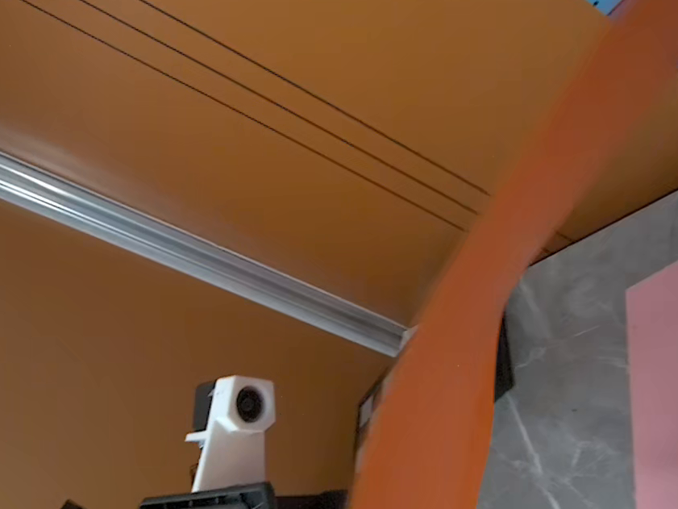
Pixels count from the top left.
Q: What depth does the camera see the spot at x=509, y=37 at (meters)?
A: I'd estimate 0.39 m.
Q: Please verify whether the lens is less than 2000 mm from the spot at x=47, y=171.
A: Yes.
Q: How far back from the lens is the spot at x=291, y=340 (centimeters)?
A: The depth is 87 cm.
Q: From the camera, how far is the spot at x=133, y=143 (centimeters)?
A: Estimated at 66 cm.
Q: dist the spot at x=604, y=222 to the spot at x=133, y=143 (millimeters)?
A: Just about 518 mm.
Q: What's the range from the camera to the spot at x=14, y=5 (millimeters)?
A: It's 529 mm away.
